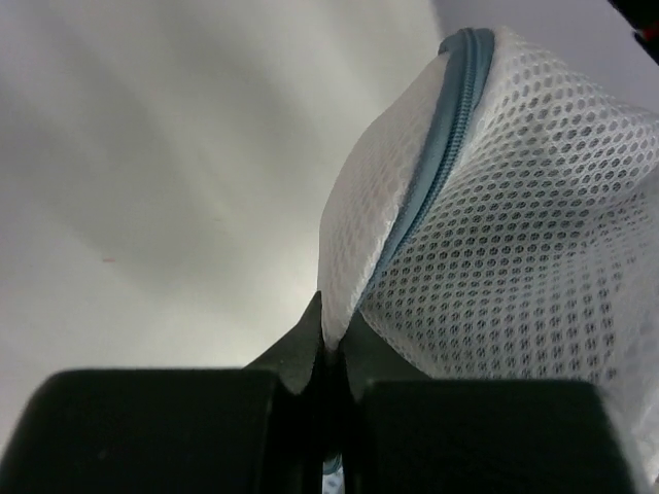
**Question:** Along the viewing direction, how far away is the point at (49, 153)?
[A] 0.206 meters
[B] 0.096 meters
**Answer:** A

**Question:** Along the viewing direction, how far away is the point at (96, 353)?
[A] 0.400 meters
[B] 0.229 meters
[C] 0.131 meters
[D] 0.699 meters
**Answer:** B

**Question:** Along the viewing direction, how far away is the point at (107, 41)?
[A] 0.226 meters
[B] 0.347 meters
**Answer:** A

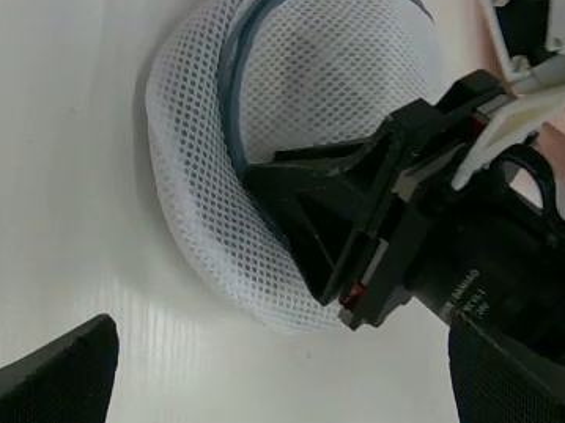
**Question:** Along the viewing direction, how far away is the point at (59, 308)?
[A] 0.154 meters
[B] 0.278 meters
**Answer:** B

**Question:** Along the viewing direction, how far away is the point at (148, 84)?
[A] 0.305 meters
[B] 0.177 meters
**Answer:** A

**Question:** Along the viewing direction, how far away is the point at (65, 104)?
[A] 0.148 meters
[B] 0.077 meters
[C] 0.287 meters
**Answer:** C

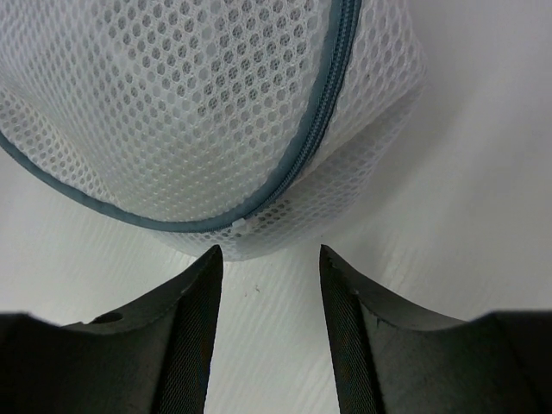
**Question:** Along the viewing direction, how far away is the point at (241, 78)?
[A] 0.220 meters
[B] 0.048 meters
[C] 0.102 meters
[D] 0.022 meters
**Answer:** C

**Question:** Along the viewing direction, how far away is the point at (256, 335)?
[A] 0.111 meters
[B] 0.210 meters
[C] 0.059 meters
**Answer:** B

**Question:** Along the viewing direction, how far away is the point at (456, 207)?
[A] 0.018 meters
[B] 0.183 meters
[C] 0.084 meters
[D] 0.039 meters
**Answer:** B

